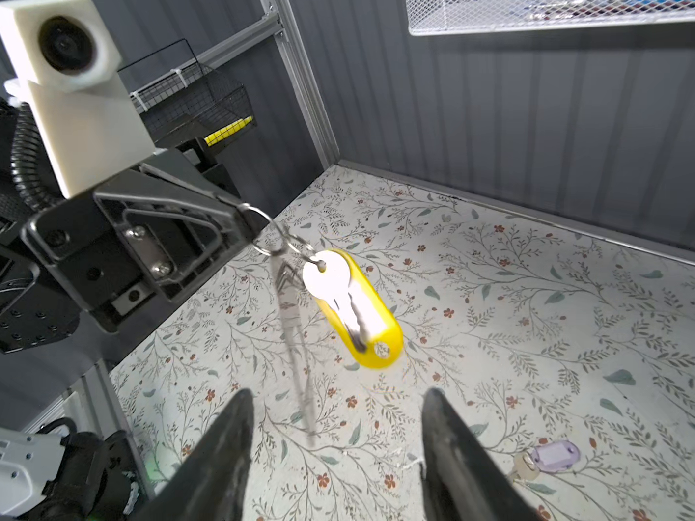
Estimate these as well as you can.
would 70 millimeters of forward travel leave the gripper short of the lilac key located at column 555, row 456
yes
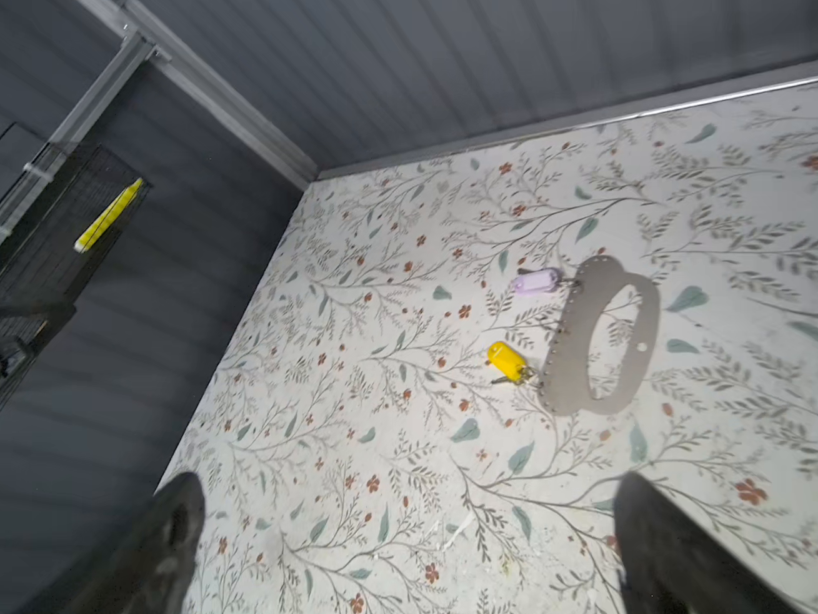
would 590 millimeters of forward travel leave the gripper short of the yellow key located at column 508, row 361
no
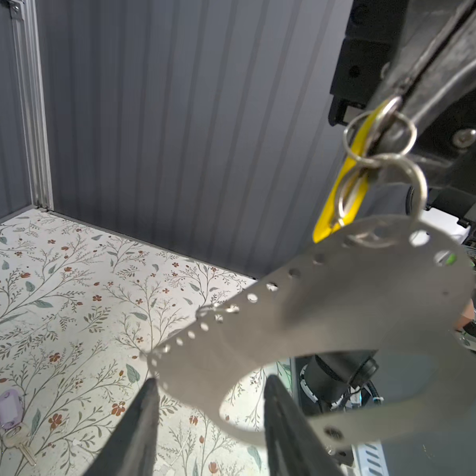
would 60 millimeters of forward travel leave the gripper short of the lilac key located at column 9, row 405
yes
